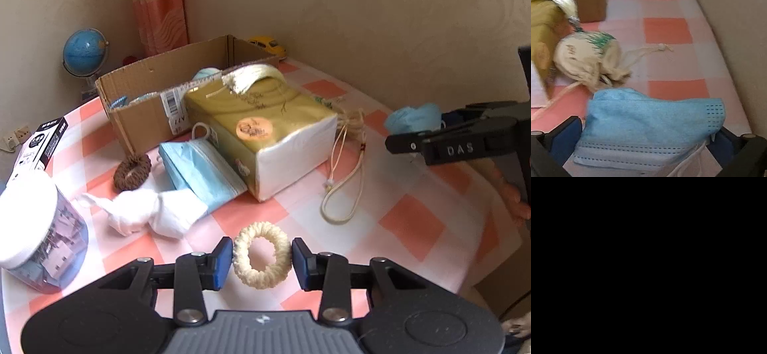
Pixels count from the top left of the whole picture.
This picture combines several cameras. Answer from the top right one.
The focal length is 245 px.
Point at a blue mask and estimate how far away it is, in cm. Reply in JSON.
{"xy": [652, 125], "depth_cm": 11.5}
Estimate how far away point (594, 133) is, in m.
0.114
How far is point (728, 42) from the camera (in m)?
0.255
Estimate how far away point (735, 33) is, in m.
0.235
